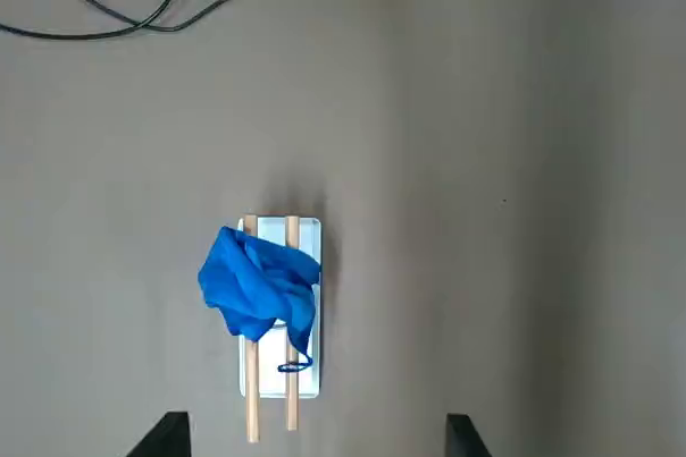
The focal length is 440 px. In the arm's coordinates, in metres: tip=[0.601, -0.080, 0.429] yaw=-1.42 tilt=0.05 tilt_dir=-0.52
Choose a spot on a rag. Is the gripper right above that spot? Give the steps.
Rag: pixel (257, 285)
Where the gripper would land: (332, 288)
Error right in the image ≈ -0.067 m
Error up in the image ≈ 0.023 m
Image right, in the arm's axes = (cos(yaw), sin(yaw)) = (cos(-1.42), sin(-1.42)) = (0.150, -0.989)
Image up, in the arm's axes = (-sin(yaw), cos(yaw)) = (0.989, 0.150)
Move = error right · image right + error up · image up = -0.067 · (0.150, -0.989) + 0.023 · (0.989, 0.150) = (0.013, 0.070) m
New position = tip + move = (0.601, -0.080) + (0.013, 0.070) = (0.614, -0.010) m
Distance to move = √(0.013² + 0.070²) = 0.071 m
Lined up (within 0.02 m)? 0.071 ≥ 0.02, so no
